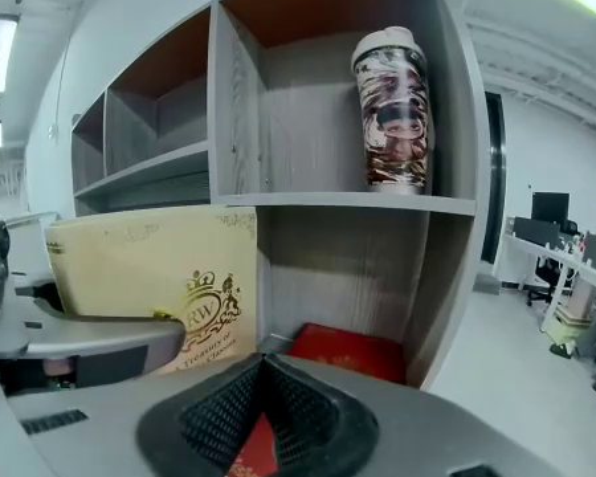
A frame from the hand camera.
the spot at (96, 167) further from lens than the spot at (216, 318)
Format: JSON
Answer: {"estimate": true}
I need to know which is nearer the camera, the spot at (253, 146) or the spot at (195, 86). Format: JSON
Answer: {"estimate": "spot at (253, 146)"}
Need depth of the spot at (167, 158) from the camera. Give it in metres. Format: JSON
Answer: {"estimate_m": 0.221}
